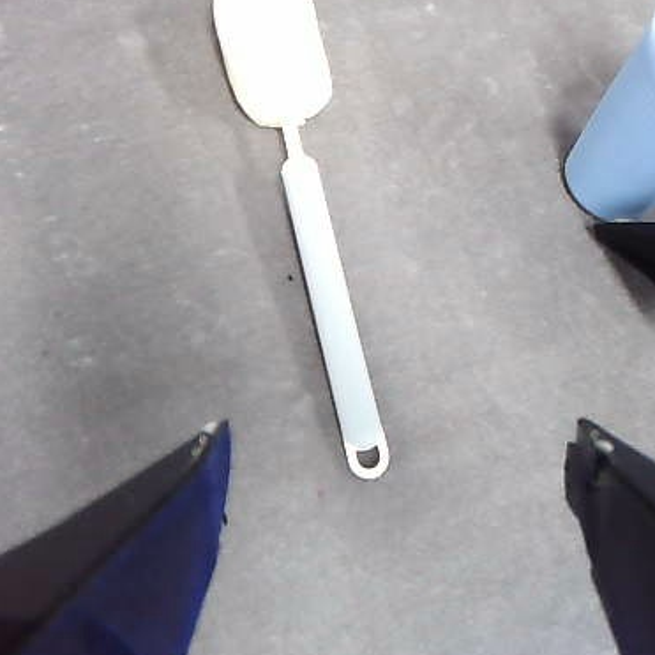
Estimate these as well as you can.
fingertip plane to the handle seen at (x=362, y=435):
8 inches
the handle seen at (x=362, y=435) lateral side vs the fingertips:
Left
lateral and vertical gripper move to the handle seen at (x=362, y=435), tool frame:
1 inch left, 5 inches down
